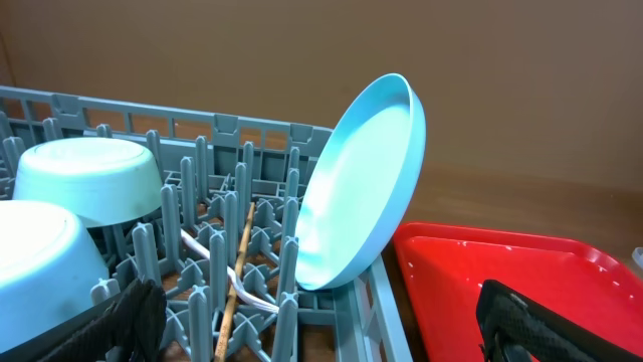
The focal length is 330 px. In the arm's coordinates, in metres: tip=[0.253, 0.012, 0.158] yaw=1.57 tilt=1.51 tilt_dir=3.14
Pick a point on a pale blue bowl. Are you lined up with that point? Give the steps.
Pale blue bowl: at (365, 176)
Going straight down, the gripper lands: below the image
Error right in the image: about 0.048 m
Error up in the image: about 0.190 m
Image right, in the arm's axes = (cos(yaw), sin(yaw)) = (cos(1.57), sin(1.57)) = (0.001, 1.000)
Image up, in the arm's axes = (-sin(yaw), cos(yaw)) = (-1.000, 0.001)
Move = error right * image right + error up * image up = 0.048 * (0.001, 1.000) + 0.190 * (-1.000, 0.001) = (-0.190, 0.048) m
Goal = tip + move = (0.253, 0.012) + (-0.190, 0.048) = (0.063, 0.060) m
Distance to move = sqrt((-0.190)^2 + 0.048^2) = 0.196 m
Lined up (within 0.02 m)? 0.196 >= 0.02, so no
